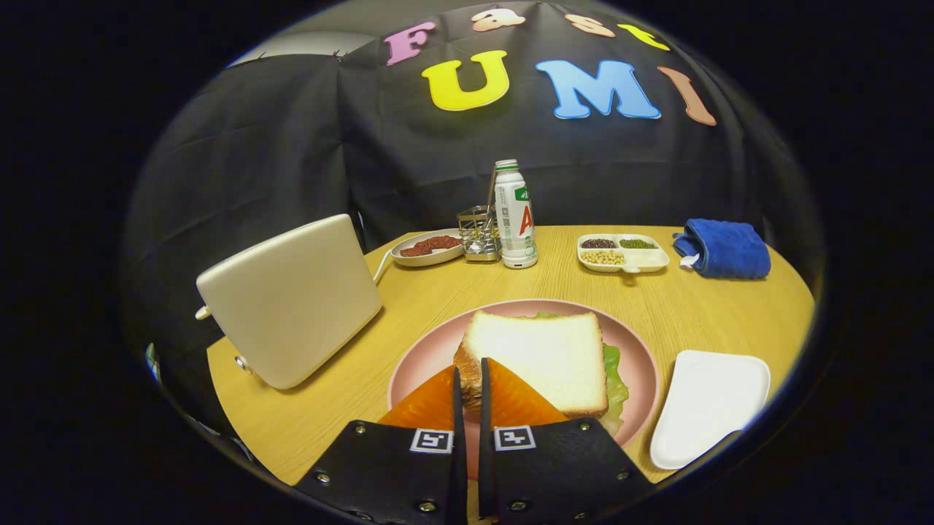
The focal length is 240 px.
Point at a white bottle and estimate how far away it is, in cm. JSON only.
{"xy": [515, 215], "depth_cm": 35.4}
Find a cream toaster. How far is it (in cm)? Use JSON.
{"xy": [292, 299], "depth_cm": 18.1}
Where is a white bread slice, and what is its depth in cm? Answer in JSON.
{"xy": [540, 357], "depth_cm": 13.9}
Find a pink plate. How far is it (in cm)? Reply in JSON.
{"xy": [423, 357], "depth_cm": 19.6}
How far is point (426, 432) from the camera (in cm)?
6.3
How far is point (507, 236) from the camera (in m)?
0.376
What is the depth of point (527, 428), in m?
0.064
